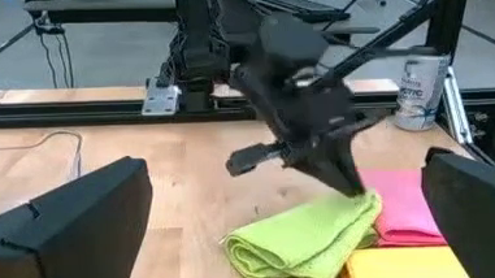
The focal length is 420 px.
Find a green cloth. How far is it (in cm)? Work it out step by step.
Location: (298, 244)
Edges: (238, 270), (372, 225)
Apparent size = √((372 - 238)² + (270 - 225)²) = 141 px
True size ≈ 14.6 cm
Depth = focal length · true size / apparent size = 420 · 14.6 / 141 = 43.5 cm
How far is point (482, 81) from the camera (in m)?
2.363
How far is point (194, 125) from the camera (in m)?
0.676
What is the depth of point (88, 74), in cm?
249.7
